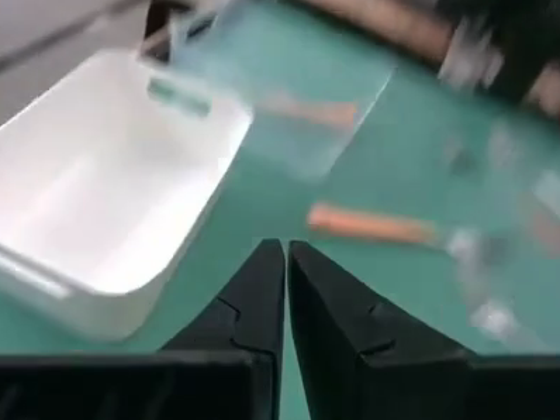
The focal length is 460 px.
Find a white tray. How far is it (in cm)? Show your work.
Location: (73, 200)
Edges: (13, 295), (144, 63)
Apparent size = √((144 − 13)² + (295 − 63)²) = 266 px
Physical size ≈ 19.6 cm
Distance = focal length × physical size / apparent size = 460 × 19.6 / 266 = 33.9 cm
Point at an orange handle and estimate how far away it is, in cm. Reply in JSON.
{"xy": [335, 221], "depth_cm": 38.3}
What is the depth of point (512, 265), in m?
0.411
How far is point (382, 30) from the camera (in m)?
0.649
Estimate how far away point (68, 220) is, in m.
0.332
